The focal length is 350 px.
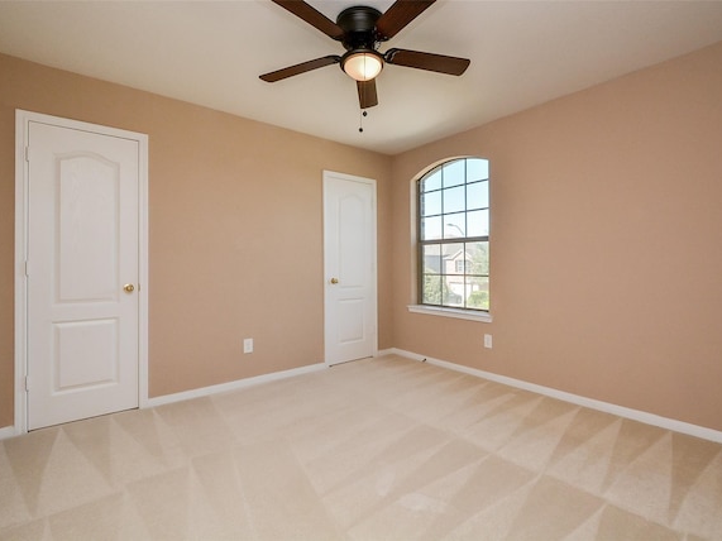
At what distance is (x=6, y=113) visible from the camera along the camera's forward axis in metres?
2.47

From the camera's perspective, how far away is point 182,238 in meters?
3.09

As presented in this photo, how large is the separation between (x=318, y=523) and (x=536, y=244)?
105 inches

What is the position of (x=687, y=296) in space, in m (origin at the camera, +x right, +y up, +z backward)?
(2.18, -0.17, -2.27)

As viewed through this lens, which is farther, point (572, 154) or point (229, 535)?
point (572, 154)

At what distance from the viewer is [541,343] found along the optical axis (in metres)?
3.04

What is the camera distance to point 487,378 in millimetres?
3428

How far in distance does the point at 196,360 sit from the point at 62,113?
2.11 m

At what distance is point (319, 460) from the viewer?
2077 mm

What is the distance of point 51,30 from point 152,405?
8.63 feet

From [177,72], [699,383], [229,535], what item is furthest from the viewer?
[177,72]

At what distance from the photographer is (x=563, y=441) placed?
2.21 meters

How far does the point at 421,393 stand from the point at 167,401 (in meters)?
2.14

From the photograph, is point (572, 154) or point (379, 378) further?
point (379, 378)

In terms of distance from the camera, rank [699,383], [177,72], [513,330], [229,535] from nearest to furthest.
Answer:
[229,535] → [699,383] → [177,72] → [513,330]

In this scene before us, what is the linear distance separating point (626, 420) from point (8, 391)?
14.1ft

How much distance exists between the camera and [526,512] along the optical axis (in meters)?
1.60

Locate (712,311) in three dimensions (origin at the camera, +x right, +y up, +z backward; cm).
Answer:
(226, -26, -217)

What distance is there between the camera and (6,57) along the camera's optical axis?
2455 mm

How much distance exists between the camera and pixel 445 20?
6.61ft

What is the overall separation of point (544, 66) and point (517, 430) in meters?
2.55

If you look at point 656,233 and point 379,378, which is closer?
point 656,233

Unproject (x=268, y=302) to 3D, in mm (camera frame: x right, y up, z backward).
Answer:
(-913, -321, -3564)
